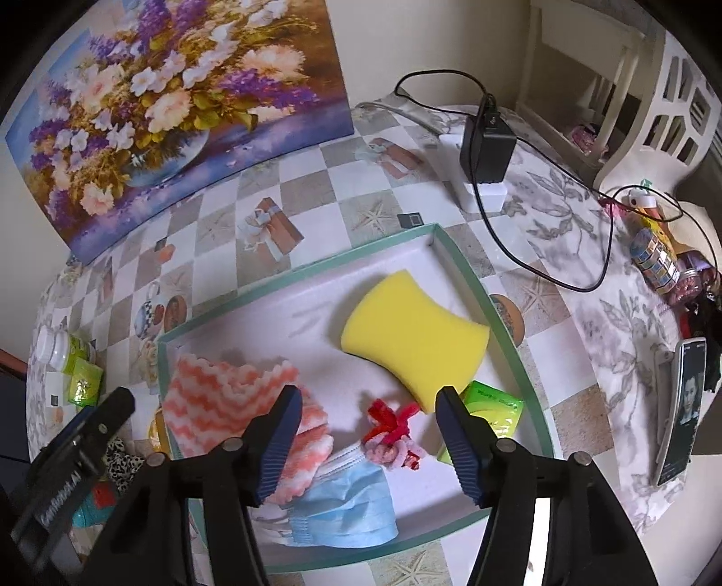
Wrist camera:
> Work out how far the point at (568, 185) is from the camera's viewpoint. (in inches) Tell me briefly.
10.9 in, roughly.
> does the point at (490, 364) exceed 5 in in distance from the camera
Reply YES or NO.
YES
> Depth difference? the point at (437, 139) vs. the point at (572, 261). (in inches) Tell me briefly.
3.3 in more distance.
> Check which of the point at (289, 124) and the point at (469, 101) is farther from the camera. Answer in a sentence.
The point at (469, 101) is further away.
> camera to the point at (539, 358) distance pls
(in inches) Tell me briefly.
Estimated at 8.2 in.
